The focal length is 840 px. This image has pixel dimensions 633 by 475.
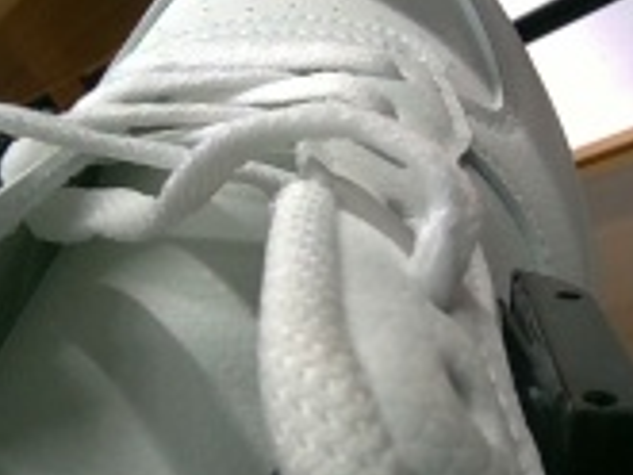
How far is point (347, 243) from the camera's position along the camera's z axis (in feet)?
0.296

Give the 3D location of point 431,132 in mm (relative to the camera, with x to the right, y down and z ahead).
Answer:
(19, -17, 138)

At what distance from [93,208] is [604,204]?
0.262m

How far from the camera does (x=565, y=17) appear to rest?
1.210 metres

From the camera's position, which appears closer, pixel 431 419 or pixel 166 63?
pixel 431 419

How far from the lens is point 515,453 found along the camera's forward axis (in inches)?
2.97

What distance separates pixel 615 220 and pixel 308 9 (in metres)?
0.196

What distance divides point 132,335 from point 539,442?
2.41 inches

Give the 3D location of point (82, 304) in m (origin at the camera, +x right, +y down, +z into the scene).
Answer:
(-0.034, 0.010, 0.127)

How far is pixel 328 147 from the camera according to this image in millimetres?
119

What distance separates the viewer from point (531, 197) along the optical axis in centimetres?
15.9

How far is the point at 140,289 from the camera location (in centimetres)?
12.5

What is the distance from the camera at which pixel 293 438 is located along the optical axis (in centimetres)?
6.8

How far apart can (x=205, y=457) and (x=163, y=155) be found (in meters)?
0.049

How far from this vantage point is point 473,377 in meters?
0.079

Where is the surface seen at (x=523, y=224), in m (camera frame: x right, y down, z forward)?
(0.039, -0.002, 0.154)

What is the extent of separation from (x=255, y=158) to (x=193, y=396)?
0.117ft

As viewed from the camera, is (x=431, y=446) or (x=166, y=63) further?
(x=166, y=63)

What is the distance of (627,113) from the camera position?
1.790 m

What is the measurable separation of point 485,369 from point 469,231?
0.021 metres
